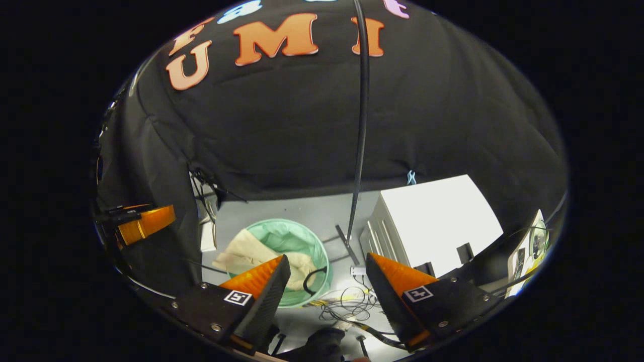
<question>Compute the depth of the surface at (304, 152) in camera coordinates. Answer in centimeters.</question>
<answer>102.0 cm</answer>
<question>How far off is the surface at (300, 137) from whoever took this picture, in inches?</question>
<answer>36.6 in</answer>
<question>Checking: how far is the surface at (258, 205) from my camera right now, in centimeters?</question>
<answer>130.6 cm</answer>
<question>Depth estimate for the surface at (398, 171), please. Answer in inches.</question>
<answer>48.1 in</answer>
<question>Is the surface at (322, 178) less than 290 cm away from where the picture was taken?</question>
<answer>Yes</answer>
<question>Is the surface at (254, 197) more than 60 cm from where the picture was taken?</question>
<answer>Yes</answer>
